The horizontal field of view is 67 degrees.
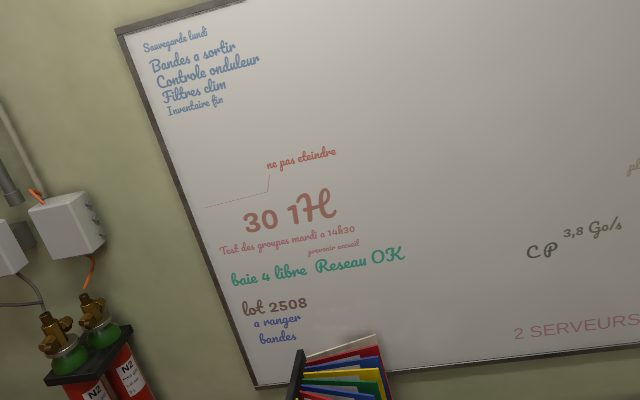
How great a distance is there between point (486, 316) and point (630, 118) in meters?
0.649

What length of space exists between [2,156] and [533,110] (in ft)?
4.805

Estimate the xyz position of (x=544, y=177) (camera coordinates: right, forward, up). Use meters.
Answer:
(0.572, 1.239, 0.057)

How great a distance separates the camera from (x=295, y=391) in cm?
134.5

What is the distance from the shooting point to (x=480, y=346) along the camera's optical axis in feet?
4.821

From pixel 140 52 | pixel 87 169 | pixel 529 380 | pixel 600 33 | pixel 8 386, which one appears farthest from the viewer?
pixel 8 386

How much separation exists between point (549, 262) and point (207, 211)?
0.963 metres

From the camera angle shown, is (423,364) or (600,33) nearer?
(600,33)

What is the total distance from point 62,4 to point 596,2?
1.265 m

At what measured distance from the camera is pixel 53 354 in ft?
4.551

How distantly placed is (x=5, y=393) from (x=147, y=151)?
120.3cm

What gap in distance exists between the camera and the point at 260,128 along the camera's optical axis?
1.275 m

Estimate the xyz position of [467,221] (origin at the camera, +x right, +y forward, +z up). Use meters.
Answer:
(0.398, 1.312, -0.058)

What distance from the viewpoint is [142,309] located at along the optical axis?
158.4 cm

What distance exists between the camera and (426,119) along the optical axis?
1.215m

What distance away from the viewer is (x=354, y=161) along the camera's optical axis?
1.281m

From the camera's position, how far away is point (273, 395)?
1.668 meters

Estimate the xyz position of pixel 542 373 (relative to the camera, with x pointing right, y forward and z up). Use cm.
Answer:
(68.7, 150.0, -53.6)

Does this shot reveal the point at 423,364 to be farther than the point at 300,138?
Yes

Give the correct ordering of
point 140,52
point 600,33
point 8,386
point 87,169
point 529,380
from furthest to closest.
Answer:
point 8,386
point 529,380
point 87,169
point 140,52
point 600,33

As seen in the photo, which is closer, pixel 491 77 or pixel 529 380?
pixel 491 77

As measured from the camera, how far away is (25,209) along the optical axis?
4.859ft

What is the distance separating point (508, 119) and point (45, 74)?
1.209 m
